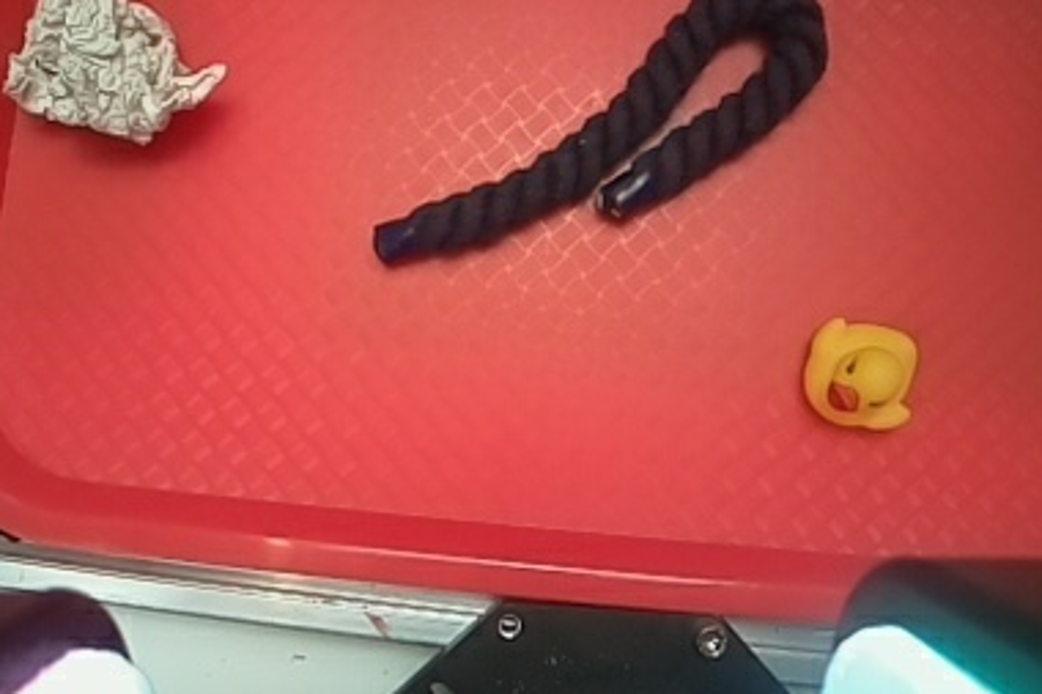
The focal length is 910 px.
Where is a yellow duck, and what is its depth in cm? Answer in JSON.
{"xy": [859, 374], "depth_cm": 26.7}
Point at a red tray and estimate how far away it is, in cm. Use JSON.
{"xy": [533, 541], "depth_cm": 27.8}
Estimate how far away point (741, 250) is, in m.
0.288
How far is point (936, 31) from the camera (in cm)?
29.3
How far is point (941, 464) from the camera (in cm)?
28.1
